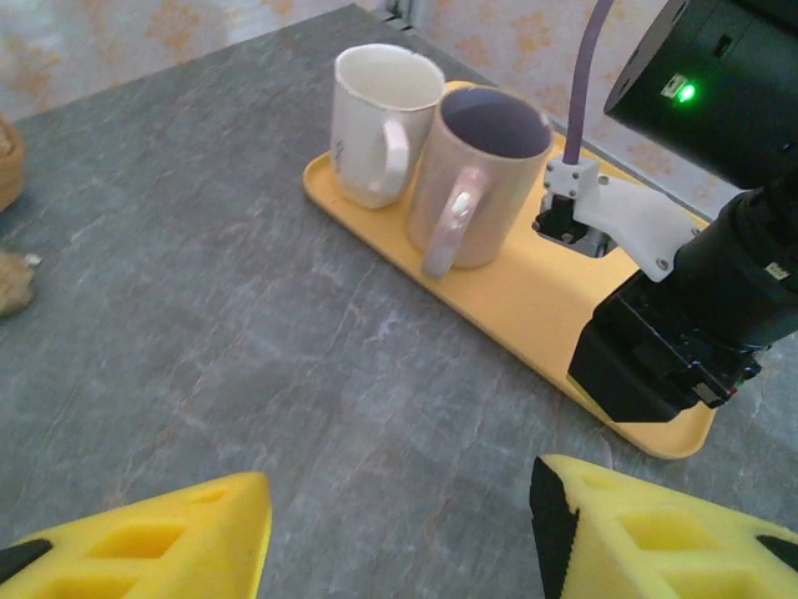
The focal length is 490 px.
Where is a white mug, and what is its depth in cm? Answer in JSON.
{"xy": [380, 119], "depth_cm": 34.1}
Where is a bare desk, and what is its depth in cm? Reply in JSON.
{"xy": [188, 313], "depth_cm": 34.8}
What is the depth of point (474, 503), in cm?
30.5
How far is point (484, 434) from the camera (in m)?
0.33
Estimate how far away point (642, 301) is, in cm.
22.1
